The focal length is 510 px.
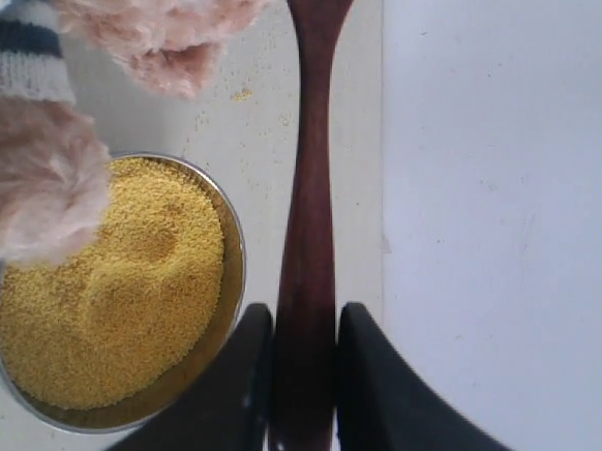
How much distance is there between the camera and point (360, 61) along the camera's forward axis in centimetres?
51.1

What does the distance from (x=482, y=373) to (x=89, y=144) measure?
48.5 cm

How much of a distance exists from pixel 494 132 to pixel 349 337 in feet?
1.409

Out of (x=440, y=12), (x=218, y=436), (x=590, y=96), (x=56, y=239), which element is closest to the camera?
(x=218, y=436)

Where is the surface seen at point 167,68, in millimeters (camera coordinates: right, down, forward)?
(-57, -67, 218)

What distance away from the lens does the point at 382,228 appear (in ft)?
1.890

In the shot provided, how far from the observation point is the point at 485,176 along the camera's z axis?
0.490 meters

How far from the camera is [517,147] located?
1.527ft

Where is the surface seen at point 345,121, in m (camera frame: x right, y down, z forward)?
(0.045, -0.103, 0.501)

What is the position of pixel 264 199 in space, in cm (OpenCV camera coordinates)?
(-3.0, -2.2, 42.1)

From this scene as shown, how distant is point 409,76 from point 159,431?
0.508 metres

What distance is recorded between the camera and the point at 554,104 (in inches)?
17.29

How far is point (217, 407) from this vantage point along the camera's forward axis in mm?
76

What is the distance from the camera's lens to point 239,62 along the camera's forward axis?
0.383 metres

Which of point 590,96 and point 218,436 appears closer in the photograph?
point 218,436

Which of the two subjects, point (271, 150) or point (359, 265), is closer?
point (271, 150)

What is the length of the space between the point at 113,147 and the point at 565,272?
38.9cm

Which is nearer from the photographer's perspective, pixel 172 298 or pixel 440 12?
pixel 172 298

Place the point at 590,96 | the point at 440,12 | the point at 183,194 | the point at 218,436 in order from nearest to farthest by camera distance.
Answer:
1. the point at 218,436
2. the point at 183,194
3. the point at 590,96
4. the point at 440,12

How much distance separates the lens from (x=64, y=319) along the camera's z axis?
256 mm

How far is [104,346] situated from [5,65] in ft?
0.578

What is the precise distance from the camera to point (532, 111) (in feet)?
1.483

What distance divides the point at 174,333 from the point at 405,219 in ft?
1.056
